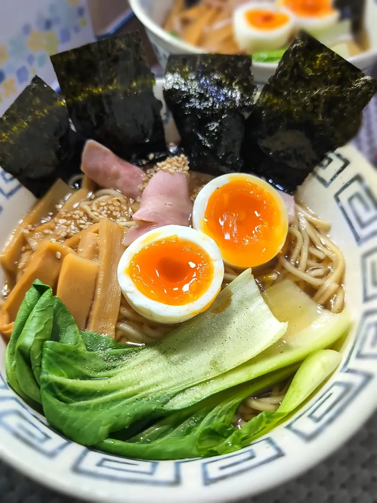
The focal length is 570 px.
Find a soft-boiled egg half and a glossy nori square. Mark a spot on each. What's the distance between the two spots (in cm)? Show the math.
Soft-boiled egg half: at (171, 273), depth ≈ 27.2 cm
Glossy nori square: at (112, 95), depth ≈ 30.6 cm
Offset across the image ≈ 9.9 cm
Depth offset = 30.6 - 27.2 = 3.4 cm
Straight-line distance = √(offset across the image² + depth offset²) = √(9.9² + 3.4²) = 10.5 cm
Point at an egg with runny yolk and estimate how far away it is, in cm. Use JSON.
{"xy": [242, 219], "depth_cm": 29.5}
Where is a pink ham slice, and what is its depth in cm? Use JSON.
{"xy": [161, 204], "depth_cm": 29.7}
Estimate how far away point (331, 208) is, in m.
0.300
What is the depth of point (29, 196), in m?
0.302
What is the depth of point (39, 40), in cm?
38.8
